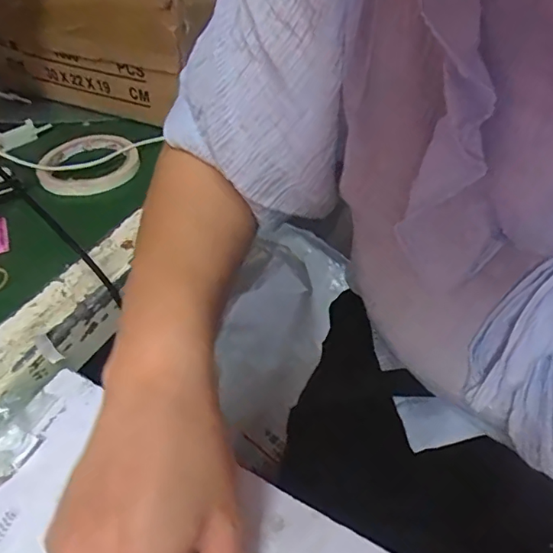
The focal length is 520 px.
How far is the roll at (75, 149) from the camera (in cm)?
53.2
